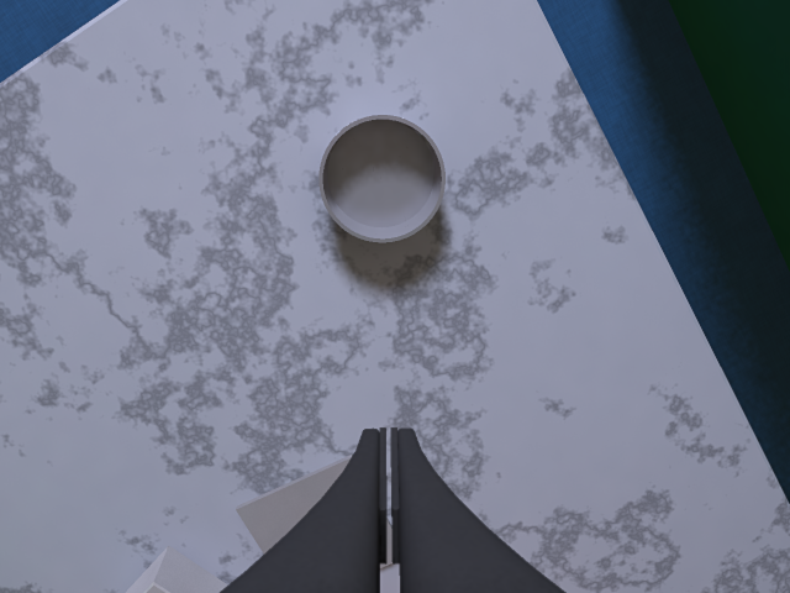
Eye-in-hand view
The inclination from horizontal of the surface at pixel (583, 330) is 0°.
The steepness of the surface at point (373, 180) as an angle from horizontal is 0°.
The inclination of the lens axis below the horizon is 73°.
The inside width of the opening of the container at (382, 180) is 0.045 metres.
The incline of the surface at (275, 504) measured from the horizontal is 0°.
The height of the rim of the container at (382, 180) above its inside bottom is 0.018 metres.
